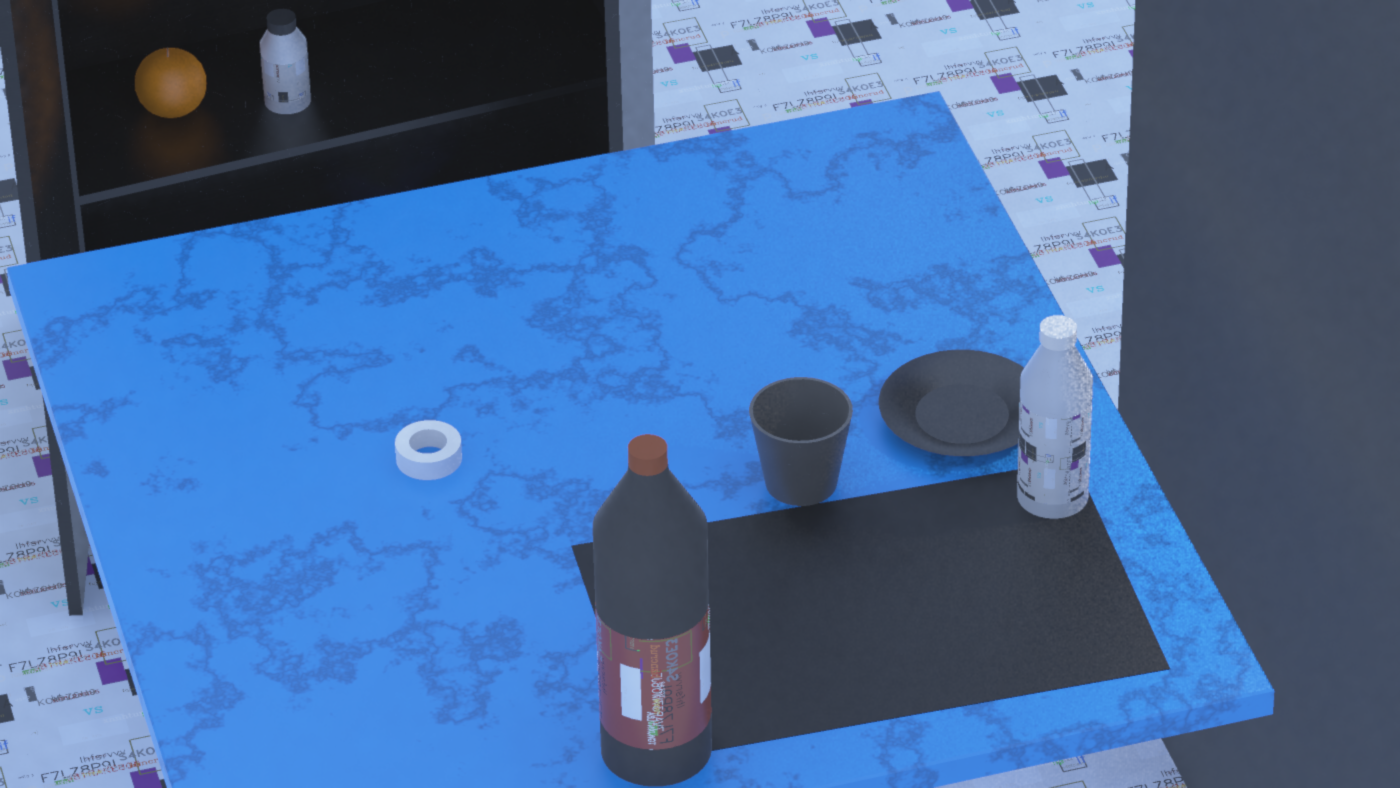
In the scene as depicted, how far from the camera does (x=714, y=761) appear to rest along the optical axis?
427.1 centimetres

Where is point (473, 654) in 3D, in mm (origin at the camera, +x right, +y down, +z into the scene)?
(-183, 210, 4372)

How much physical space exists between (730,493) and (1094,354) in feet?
4.475

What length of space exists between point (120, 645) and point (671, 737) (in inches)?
54.63

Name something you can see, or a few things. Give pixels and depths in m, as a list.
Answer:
- bottle (1055,424): 4.424 m

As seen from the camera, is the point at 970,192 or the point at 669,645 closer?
the point at 669,645

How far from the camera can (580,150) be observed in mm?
6020

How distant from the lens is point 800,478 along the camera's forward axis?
448.0 centimetres

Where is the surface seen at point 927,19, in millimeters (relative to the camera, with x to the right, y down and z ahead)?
(265, -435, 6301)

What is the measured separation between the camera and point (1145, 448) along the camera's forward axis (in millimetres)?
5214

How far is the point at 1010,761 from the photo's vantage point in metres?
4.289

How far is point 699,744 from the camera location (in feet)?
13.920

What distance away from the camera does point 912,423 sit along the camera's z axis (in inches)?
180.17

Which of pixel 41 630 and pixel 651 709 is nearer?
pixel 651 709

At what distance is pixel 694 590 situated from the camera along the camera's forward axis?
413.8cm

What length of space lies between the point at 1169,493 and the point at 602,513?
116.6 centimetres

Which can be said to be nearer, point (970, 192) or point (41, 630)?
point (970, 192)

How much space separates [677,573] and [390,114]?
5.381 ft
